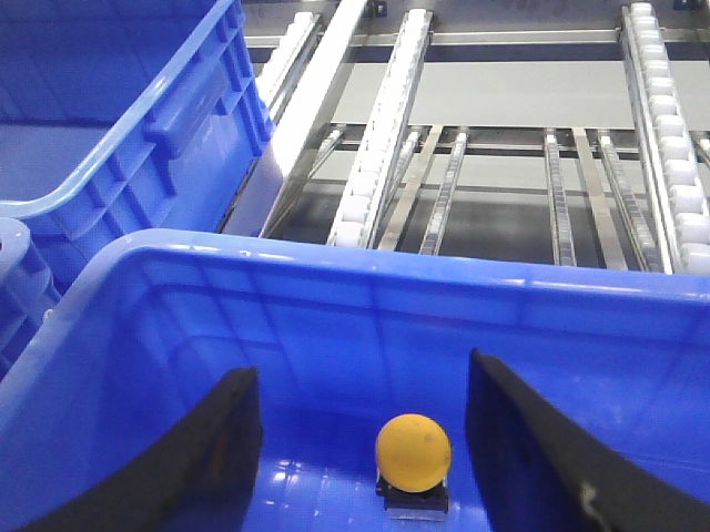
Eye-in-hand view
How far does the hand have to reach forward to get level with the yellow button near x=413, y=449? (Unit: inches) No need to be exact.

About 5 in along the axis.

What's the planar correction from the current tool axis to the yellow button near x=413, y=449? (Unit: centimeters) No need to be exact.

Move 3 cm to the right and 11 cm down.

